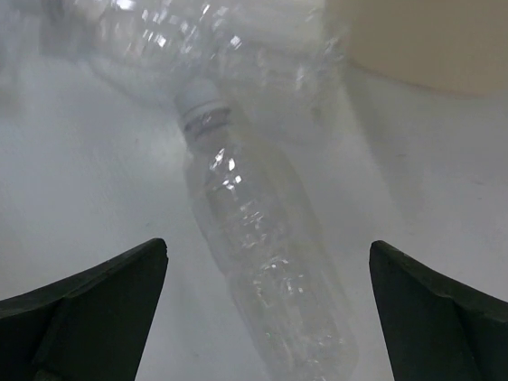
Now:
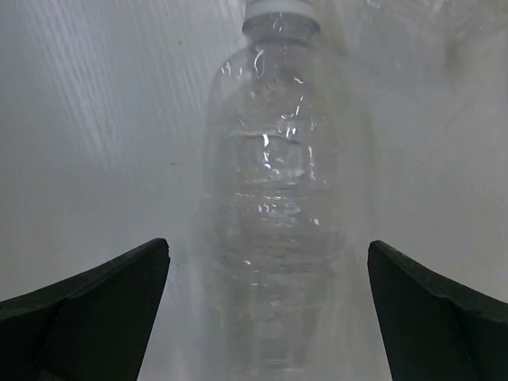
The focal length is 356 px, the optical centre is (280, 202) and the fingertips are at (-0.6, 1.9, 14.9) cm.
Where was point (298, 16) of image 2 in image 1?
[215, 109]
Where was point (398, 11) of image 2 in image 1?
[275, 94]
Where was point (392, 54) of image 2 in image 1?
[280, 121]
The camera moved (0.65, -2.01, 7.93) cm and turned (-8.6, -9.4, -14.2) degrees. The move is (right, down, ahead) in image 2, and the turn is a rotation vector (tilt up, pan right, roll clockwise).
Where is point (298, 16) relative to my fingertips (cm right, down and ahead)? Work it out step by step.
Same point in image 1: (215, 109)
Lens distortion: small, but the parallax is too slight for a reliable depth
Estimated depth ≈ 17.0 cm
Right of the camera = (x - centre x) · depth / focal length = (298 - 280) · 17.0 / 356 = 0.9 cm
Down from the camera = (y - centre y) · depth / focal length = (16 - 202) · 17.0 / 356 = -8.9 cm
From the fingertips = (right, down, depth) - fingertips = (0.9, -8.9, 17.0) - (-0.6, 1.9, 14.9) = (1.5, -10.8, 2.1) cm
Is that point where the fingertips would close? no
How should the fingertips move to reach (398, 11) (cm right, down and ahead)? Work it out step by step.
Same point in image 1: (275, 94)
Lens distortion: small, but the parallax is too slight for a reliable depth
Estimated depth ≈ 17.9 cm
Right of the camera = (x - centre x) · depth / focal length = (398 - 280) · 17.9 / 356 = 5.9 cm
Down from the camera = (y - centre y) · depth / focal length = (11 - 202) · 17.9 / 356 = -9.6 cm
From the fingertips = (right, down, depth) - fingertips = (5.9, -9.6, 17.9) - (-0.6, 1.9, 14.9) = (6.5, -11.5, 3.0) cm
Is that point where the fingertips would close? no
